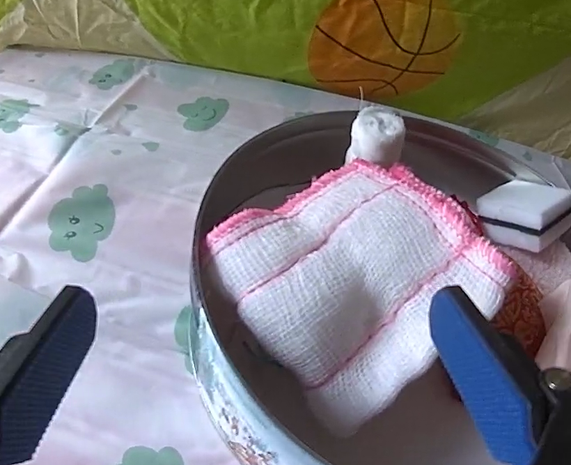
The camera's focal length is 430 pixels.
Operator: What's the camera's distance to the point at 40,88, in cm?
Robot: 36.0 cm
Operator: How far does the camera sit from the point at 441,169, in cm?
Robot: 32.2 cm
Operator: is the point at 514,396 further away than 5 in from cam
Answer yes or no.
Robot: No
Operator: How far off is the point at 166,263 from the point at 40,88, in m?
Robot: 0.263 m
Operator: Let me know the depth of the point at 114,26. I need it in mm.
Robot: 383 mm
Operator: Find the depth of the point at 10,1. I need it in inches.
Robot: 13.8 in
